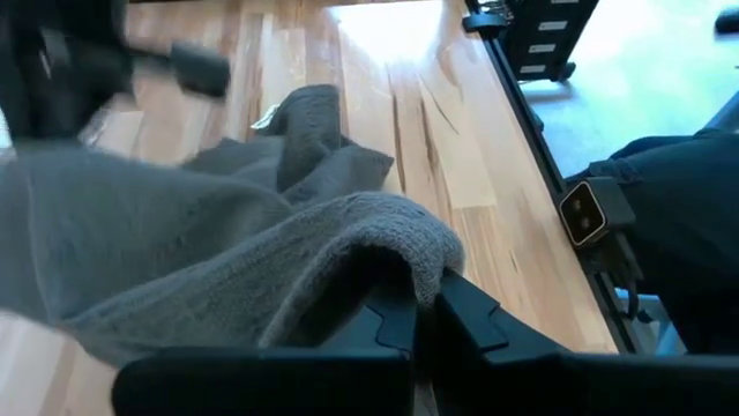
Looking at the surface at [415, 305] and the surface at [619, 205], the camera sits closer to the surface at [415, 305].
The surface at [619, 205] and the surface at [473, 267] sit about 12 cm from each other.
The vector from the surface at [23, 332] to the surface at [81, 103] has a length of 20 cm.
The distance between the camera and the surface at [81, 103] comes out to 20 cm.
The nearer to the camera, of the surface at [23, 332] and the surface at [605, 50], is the surface at [23, 332].
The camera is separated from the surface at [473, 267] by 31 cm.
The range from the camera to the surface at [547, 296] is 30 cm.
